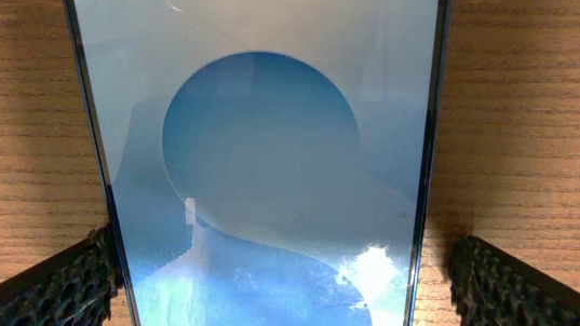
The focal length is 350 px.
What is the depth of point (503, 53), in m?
0.08
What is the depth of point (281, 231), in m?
0.09
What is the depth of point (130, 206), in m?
0.09
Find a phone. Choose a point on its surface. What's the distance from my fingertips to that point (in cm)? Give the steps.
Where the fingertips would meet: at (284, 256), depth ~ 9.5 cm
Phone: at (259, 41), depth ~ 7.3 cm
Ahead = object depth - fingertip depth = 7.3 - 9.5 = -2.2 cm
Right of the fingertips ~ -0.5 cm
Down from the fingertips ~ -5.2 cm
Distance = sqrt(ahead**2 + right**2 + down**2) = sqrt((-2.2)**2 + (-0.5)**2 + (-5.2)**2) = 5.7 cm
